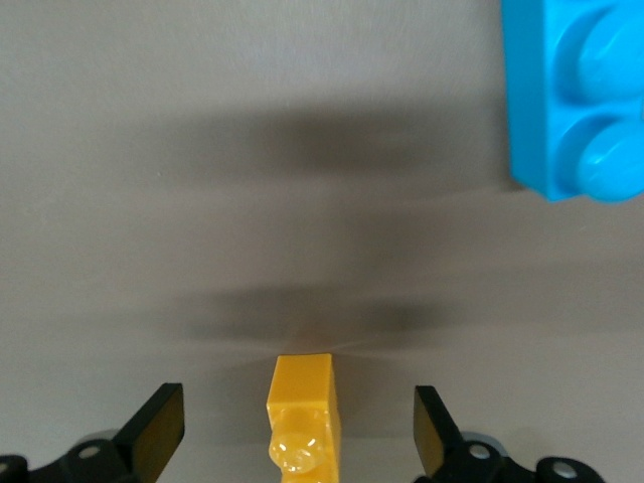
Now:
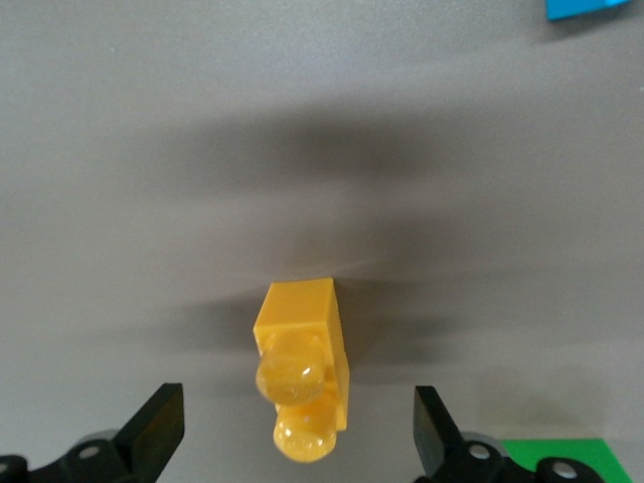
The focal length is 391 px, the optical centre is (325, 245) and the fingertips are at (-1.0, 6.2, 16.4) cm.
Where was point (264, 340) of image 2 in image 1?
[274, 415]
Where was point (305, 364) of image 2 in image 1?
[309, 439]
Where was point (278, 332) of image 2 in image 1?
[285, 409]
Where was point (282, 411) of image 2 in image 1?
[288, 473]
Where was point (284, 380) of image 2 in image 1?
[292, 453]
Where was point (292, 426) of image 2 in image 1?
out of view
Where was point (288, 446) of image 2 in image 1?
out of view
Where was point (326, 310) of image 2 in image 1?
[326, 389]
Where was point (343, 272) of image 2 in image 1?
[339, 349]
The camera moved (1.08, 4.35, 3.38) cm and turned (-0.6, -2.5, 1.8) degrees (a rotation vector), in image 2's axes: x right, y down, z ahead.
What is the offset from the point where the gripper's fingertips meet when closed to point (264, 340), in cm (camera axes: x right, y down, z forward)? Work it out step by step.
In image 1: (274, 415)
Lens distortion: small
Without the rotation = (274, 415) rotated by (0.6, 2.5, -1.8) degrees = (297, 411)
Parallax in y = 411 - 340 = 71 px
Pixels from centre = 411 - 245 = 166 px
Depth = (focal length * move down - pixels from centre * move ahead) / parallax = (391 * 4.35 - 166 * 3.38) / 71 = (1700.85 - 561.08) / 71 = 1139.77 / 71 = 16.1 cm
Right of the camera = (x - centre x) * depth / focal length = (264 - 325) * 16.1 / 391 = -2.5 cm
Down from the camera = (y - centre y) * depth / focal length = (340 - 245) * 16.1 / 391 = 3.9 cm
Offset = (right, down, depth) - fingertips = (-2.5, 3.9, 16.1) - (-1.0, 6.2, 16.4) = (-1.5, -2.3, -0.3) cm
Between the fingers? no
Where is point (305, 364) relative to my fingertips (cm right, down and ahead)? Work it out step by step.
In image 1: (309, 439)
Lens distortion: small
Without the rotation = (309, 439) rotated by (0.6, 2.5, -1.8) degrees = (332, 434)
Parallax in y = 434 - 364 = 70 px
Pixels from centre = 434 - 245 = 189 px
Depth = (focal length * move down - pixels from centre * move ahead) / parallax = (391 * 4.35 - 189 * 3.38) / 70 = (1700.85 - 638.82) / 70 = 1062.03 / 70 = 15.2 cm
Right of the camera = (x - centre x) * depth / focal length = (305 - 325) * 15.2 / 391 = -0.8 cm
Down from the camera = (y - centre y) * depth / focal length = (364 - 245) * 15.2 / 391 = 4.6 cm
Offset = (right, down, depth) - fingertips = (-0.8, 4.6, 15.2) - (-1.0, 6.2, 16.4) = (0.2, -1.6, -1.2) cm
Between the fingers? maybe
